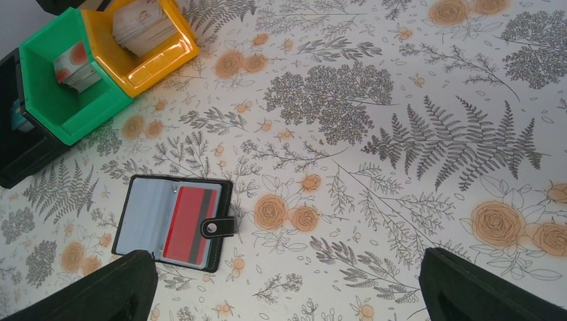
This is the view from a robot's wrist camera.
**If I jog the gripper right, will it be heading away from the green tray located at column 93, row 110? Format: JSON**
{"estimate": true}

**On screen, must the red card located at column 188, row 223 move down or up to reach the green tray located at column 93, row 110? Format: JSON**
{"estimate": "up"}

**The green tray located at column 93, row 110 doesn't move. Which way, right or left, does the red card located at column 188, row 223 need to travel in the image to reach it? Format: JSON**
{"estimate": "left"}

